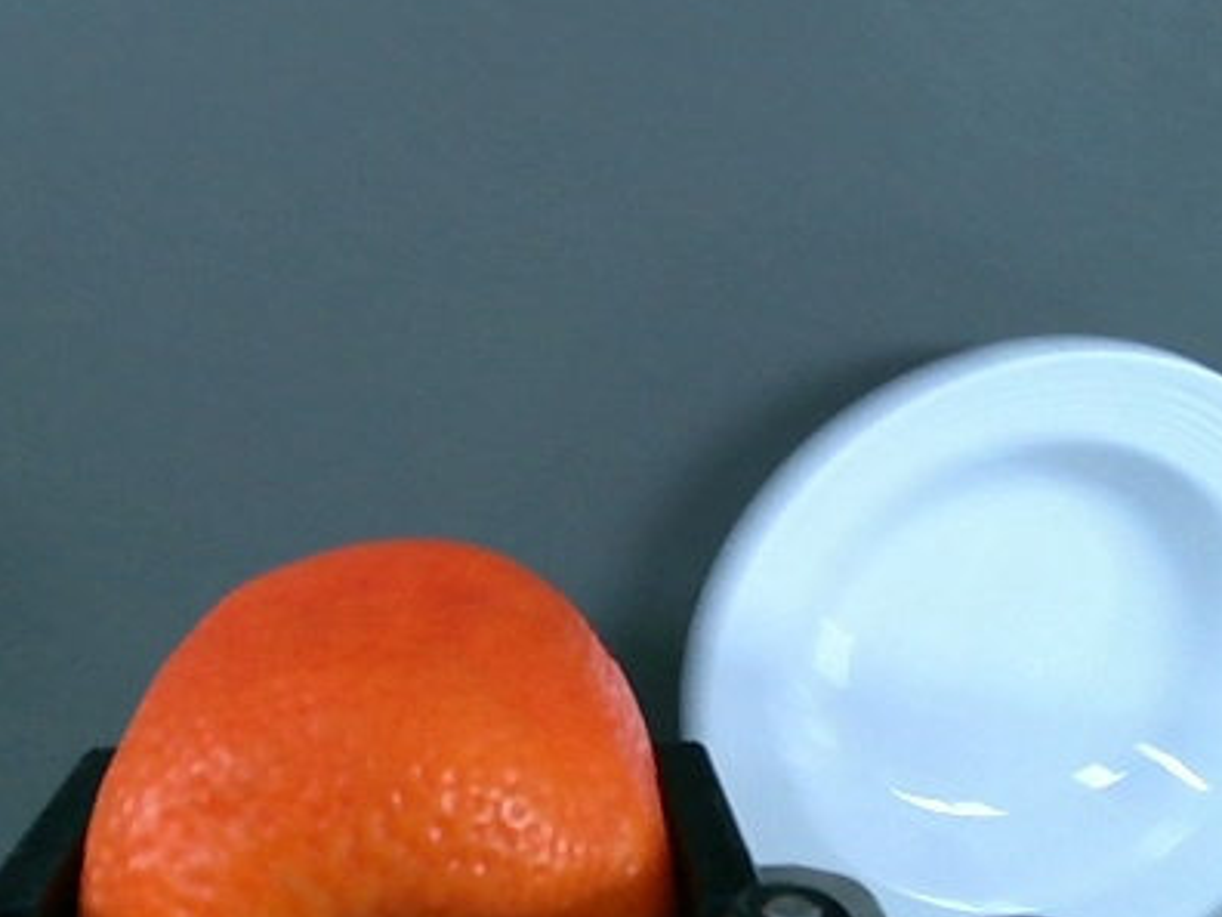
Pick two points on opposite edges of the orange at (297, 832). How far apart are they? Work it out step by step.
Real size ≈ 6.1 cm
Edges: (91, 832), (665, 832)
Size in the image = 665 − 91 = 574 px
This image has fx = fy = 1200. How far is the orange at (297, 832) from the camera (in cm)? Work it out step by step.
Distance from the camera = focal length × real size / size in the image = 1200 × 6.1 / 574 = 12.8 cm
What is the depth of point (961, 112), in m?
0.368
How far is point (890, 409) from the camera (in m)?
0.351
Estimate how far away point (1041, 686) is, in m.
0.404
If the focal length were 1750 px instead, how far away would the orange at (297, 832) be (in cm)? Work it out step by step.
Distance from the camera = focal length × real size / size in the image = 1750 × 6.1 / 574 = 18.6 cm
